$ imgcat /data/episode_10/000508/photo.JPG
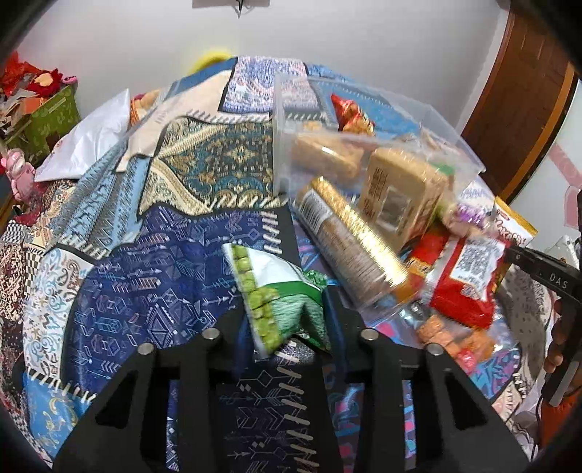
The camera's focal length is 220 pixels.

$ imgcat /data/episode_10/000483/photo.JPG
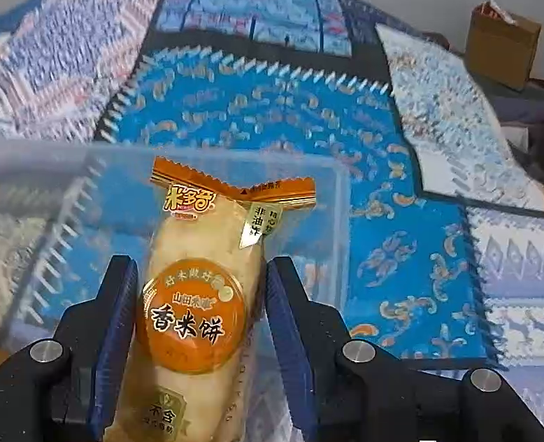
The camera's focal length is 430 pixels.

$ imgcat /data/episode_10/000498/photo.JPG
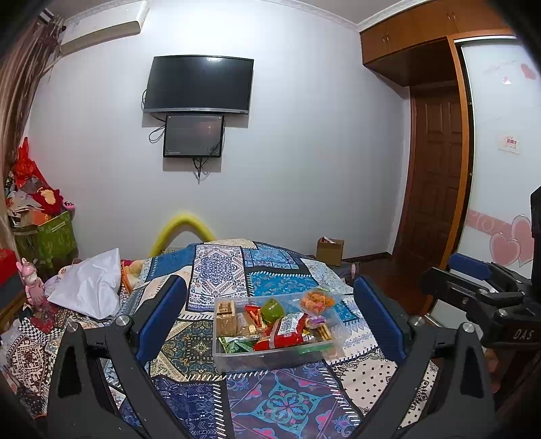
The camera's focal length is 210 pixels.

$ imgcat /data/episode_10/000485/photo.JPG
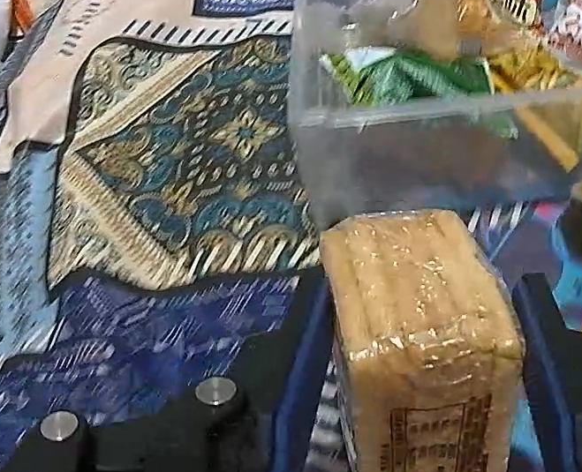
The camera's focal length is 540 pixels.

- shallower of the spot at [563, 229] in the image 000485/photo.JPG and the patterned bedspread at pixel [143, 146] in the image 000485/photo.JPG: The spot at [563, 229] in the image 000485/photo.JPG.
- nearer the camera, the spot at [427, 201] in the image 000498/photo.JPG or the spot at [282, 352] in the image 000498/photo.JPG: The spot at [282, 352] in the image 000498/photo.JPG.
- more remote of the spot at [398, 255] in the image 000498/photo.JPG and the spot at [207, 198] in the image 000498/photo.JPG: The spot at [398, 255] in the image 000498/photo.JPG.
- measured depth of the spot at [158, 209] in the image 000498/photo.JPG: 1309 mm.
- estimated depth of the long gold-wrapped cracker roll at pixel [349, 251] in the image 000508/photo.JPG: 137 mm.
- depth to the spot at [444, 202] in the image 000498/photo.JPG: 1403 mm.
